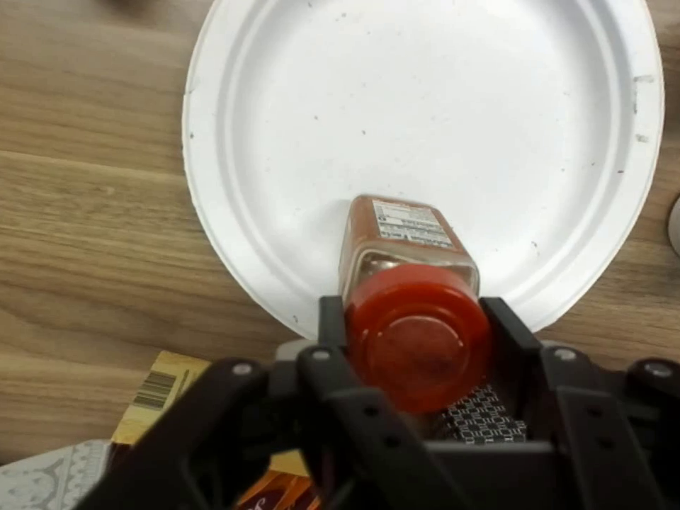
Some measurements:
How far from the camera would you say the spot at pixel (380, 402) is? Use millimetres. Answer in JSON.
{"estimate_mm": 100}

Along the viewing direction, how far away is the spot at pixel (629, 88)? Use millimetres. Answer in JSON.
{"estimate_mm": 241}

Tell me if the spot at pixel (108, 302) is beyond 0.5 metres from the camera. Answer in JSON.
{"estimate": false}

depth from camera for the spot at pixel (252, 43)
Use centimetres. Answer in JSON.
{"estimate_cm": 23.1}

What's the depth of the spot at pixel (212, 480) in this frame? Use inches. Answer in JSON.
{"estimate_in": 3.8}

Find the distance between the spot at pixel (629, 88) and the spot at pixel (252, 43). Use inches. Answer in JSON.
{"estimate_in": 6.7}

